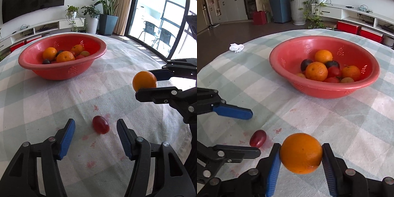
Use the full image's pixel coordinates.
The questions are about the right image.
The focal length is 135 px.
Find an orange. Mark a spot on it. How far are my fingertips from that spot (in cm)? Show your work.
Where the fingertips would meet: at (302, 150), depth ≈ 12.9 cm
Orange: at (301, 153), depth ≈ 10.1 cm
Forward = object depth − fingertip depth = 10.1 − 12.9 = -2.8 cm
Right of the fingertips ≈ -0.1 cm
Down from the fingertips ≈ -0.5 cm
Total distance = √(forward² + right² + down²) = √((-2.8)² + (-0.1)² + (-0.5)²) = 2.8 cm
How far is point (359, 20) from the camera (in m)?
1.55
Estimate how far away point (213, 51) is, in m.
1.78
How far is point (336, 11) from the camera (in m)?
1.50
